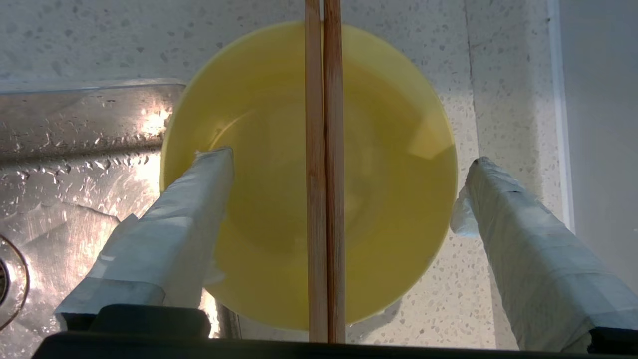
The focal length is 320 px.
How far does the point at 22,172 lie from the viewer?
1.053 ft

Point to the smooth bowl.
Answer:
(389,199)

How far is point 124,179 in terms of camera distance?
345 millimetres

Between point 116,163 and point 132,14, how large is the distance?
0.220 m

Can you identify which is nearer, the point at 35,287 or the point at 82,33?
the point at 82,33

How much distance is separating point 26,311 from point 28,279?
32 mm

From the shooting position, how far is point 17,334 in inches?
12.53

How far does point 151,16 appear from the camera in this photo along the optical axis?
173 millimetres

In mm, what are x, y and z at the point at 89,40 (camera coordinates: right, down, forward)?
(-118, -72, 163)

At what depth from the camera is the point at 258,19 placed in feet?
0.628

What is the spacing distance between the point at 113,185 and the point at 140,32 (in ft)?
0.758

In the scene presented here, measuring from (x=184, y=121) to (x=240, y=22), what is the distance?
0.316ft

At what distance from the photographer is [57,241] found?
0.330 metres

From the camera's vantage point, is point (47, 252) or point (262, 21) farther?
point (47, 252)

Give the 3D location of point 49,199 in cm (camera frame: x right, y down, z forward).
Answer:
(-28.1, 2.0, 32.9)

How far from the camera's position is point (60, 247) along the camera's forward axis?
0.331 m

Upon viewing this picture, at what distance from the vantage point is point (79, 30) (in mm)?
162
